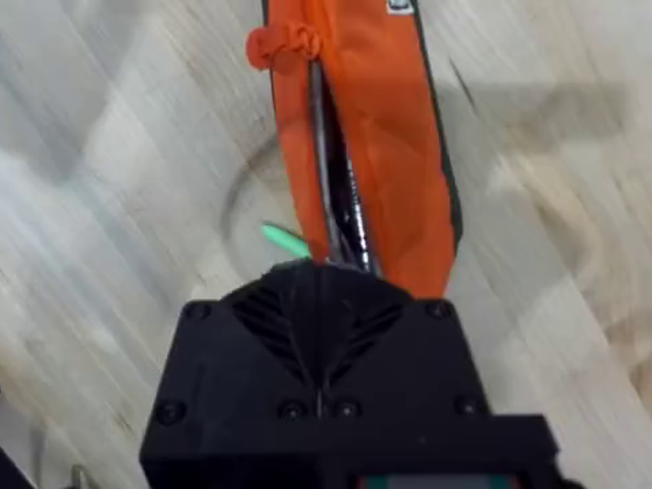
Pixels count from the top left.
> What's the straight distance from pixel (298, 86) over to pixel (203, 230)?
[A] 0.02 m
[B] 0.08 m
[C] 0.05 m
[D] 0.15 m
[D] 0.15 m
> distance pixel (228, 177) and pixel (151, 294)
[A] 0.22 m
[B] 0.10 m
[B] 0.10 m
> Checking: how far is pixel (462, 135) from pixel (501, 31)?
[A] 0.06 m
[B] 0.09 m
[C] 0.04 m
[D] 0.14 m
[A] 0.06 m
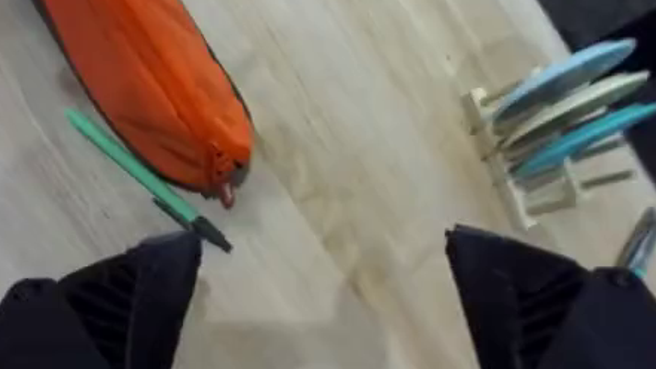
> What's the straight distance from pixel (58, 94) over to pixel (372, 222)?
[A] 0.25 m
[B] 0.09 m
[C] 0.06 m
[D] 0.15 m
[A] 0.25 m
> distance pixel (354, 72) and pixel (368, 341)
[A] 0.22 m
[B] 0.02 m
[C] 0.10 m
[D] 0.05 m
[A] 0.22 m
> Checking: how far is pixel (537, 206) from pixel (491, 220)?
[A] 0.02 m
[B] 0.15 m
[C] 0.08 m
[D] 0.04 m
[D] 0.04 m
